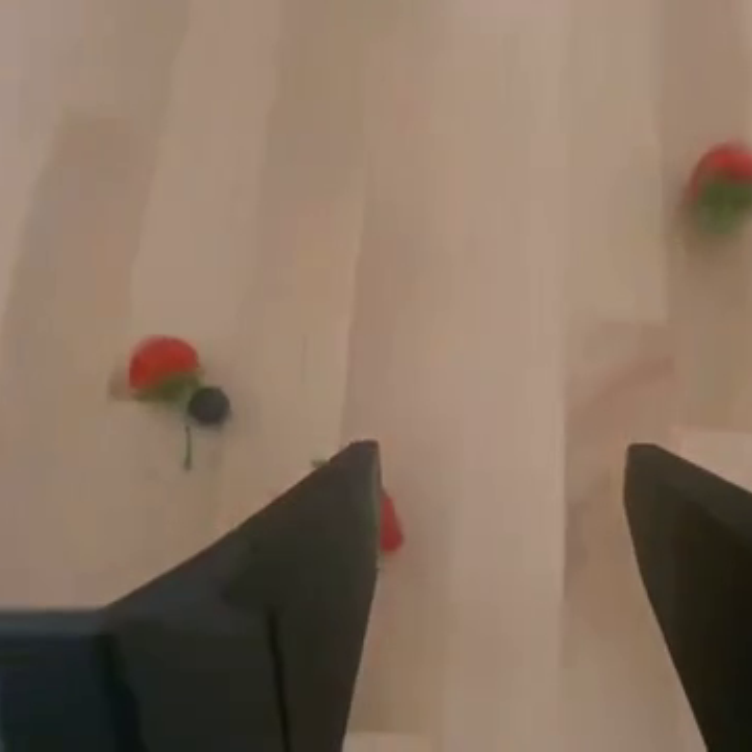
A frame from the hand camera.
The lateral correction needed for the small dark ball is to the left.
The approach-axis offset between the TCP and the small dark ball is 15.4 cm.
